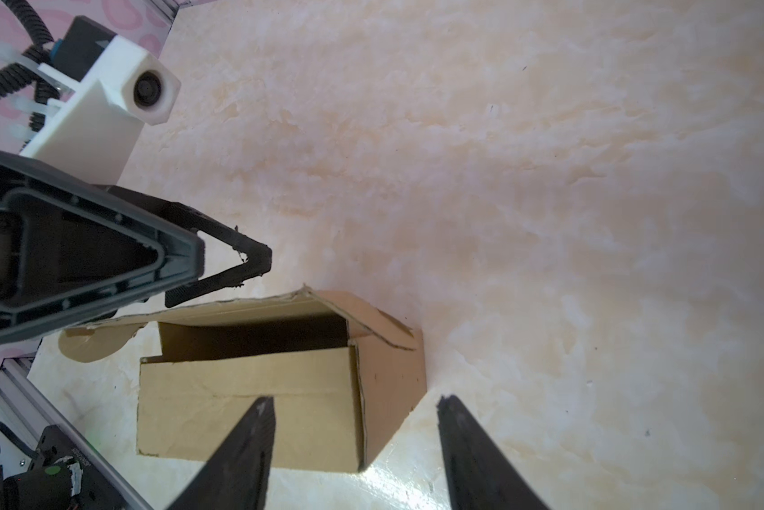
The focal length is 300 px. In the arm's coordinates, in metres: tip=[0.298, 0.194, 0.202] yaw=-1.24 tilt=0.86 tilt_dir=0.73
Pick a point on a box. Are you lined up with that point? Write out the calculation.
Box: at (339, 418)
Spot straight below the gripper: (443, 368)
Gap right in the image ≈ -0.025 m
Gap up in the image ≈ -0.011 m
Image right, in the arm's axes = (cos(yaw), sin(yaw)) = (cos(-1.24), sin(-1.24)) = (0.325, -0.946)
Image up, in the arm's axes = (-sin(yaw), cos(yaw)) = (0.946, 0.325)
Move = gap right × image right + gap up × image up = -0.025 × (0.325, -0.946) + (-0.011) × (0.946, 0.325) = (-0.019, 0.020) m
Goal = tip + move = (0.298, 0.194) + (-0.019, 0.020) = (0.279, 0.214) m
Distance to move = √((-0.019)² + 0.020²) = 0.028 m
Lined up (within 0.02 m)? 0.028 ≥ 0.02, so no
